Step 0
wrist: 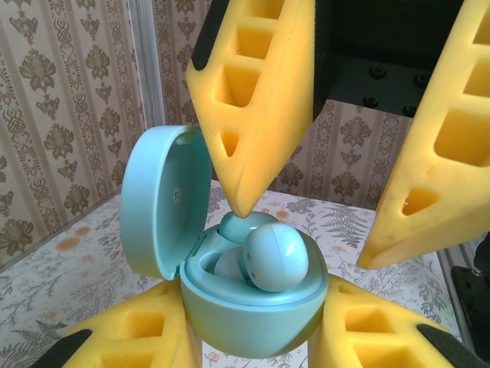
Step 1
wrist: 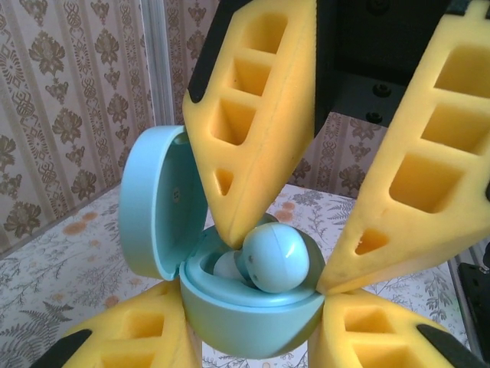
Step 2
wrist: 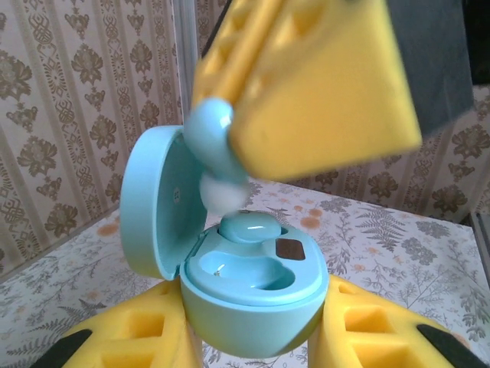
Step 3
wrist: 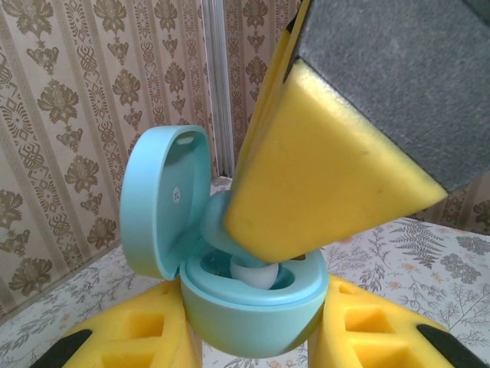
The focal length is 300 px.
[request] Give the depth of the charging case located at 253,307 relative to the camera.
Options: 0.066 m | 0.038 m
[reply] 0.066 m
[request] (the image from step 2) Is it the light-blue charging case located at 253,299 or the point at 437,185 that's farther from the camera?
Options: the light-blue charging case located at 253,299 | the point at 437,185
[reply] the point at 437,185
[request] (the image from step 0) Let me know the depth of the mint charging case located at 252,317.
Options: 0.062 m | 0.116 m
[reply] 0.062 m
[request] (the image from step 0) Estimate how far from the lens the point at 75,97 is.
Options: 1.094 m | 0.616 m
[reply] 0.616 m
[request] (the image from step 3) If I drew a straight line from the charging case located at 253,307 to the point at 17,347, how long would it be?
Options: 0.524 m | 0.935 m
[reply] 0.524 m
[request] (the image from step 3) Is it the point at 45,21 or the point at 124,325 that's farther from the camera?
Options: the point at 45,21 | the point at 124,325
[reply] the point at 45,21
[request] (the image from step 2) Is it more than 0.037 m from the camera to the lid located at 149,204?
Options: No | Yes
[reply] Yes
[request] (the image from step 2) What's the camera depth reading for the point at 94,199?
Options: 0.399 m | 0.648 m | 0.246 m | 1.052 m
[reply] 0.648 m
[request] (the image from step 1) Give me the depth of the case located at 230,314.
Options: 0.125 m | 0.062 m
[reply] 0.062 m
